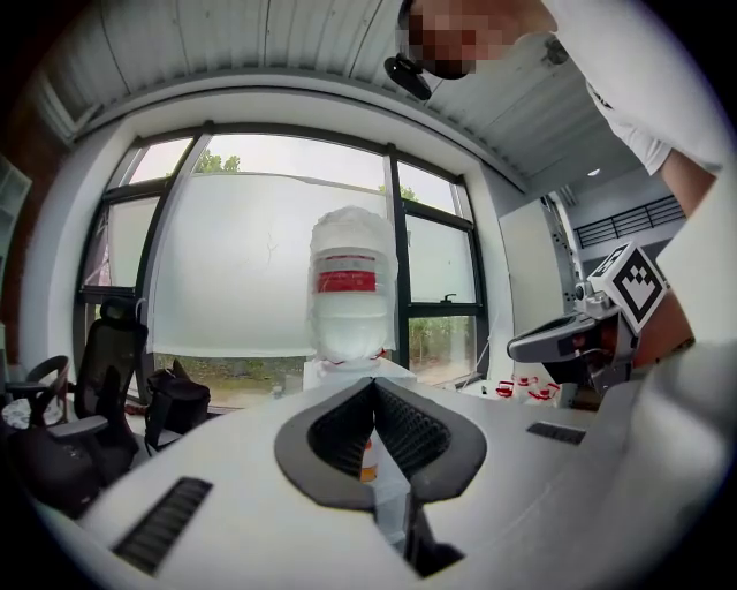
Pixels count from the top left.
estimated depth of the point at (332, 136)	118 cm.
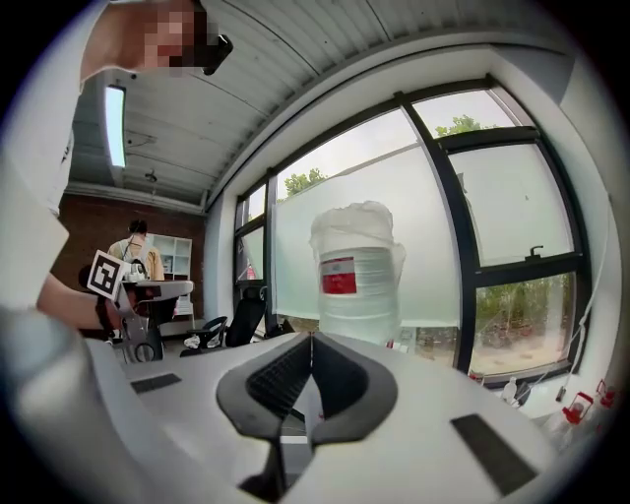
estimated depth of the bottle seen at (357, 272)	37 cm.
